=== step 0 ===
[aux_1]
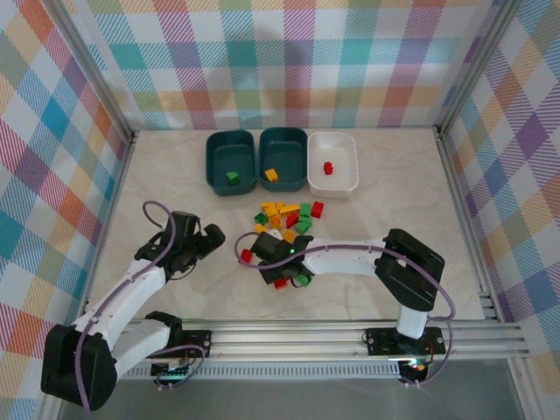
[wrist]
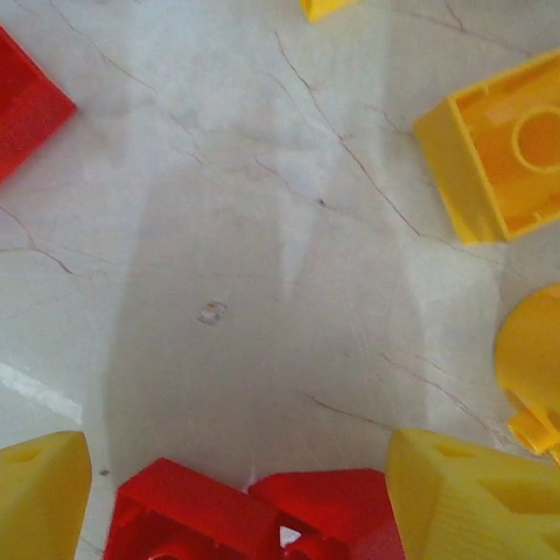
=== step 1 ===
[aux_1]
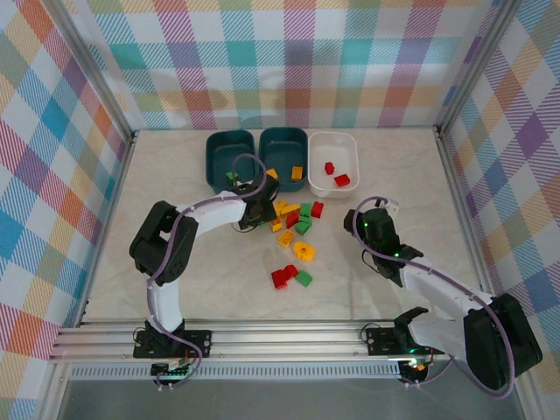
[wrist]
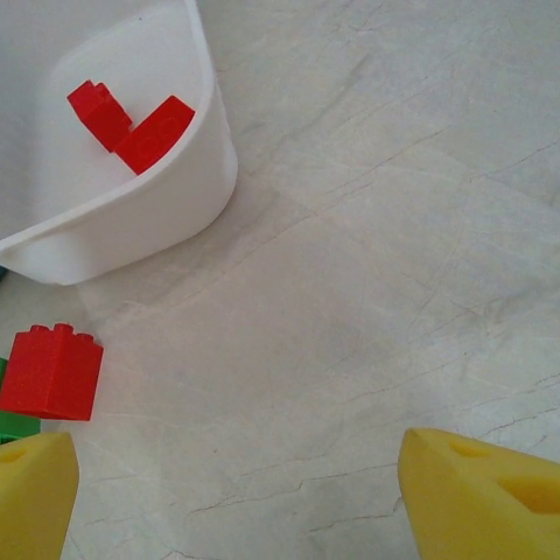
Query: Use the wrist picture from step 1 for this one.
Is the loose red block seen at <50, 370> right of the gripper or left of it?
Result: left
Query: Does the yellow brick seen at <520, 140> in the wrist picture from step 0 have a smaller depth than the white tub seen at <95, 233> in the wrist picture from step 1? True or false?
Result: true
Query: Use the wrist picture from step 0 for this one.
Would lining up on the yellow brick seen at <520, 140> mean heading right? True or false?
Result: true
